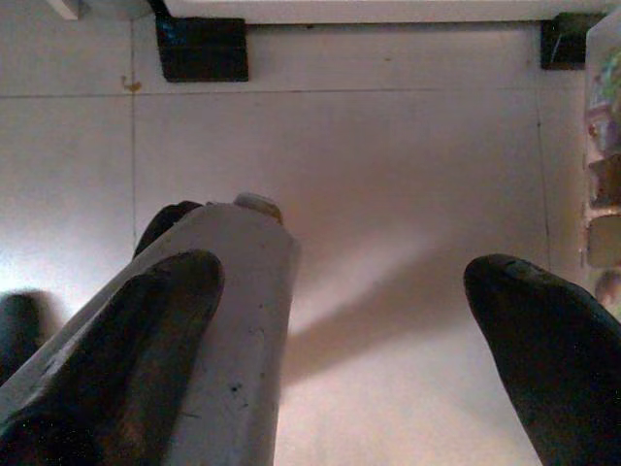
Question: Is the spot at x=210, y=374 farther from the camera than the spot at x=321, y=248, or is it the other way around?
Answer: spot at x=321, y=248

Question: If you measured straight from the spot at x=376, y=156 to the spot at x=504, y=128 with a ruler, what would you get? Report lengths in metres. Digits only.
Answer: 0.19

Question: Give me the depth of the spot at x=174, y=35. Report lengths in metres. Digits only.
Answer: 0.50

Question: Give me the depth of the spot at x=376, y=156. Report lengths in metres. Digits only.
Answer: 0.54

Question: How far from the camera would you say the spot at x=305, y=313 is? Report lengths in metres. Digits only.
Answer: 0.53

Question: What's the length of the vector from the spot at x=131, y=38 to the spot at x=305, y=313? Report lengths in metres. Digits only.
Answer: 0.44

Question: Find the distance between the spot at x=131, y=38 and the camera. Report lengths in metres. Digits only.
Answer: 0.53

